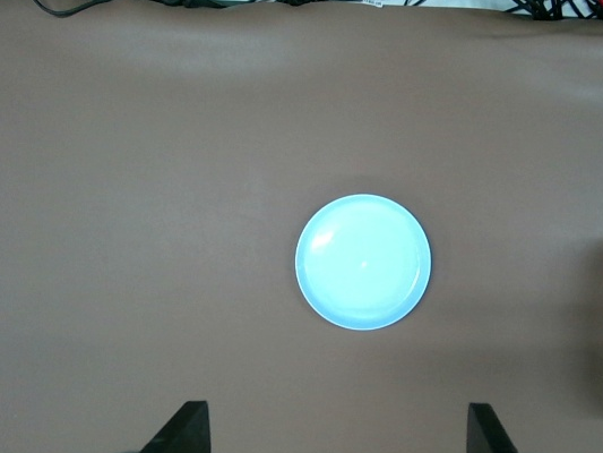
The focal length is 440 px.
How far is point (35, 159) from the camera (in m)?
0.619
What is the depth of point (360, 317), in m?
0.611
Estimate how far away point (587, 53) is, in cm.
62.3
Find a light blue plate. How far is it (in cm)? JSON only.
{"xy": [363, 248], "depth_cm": 61.4}
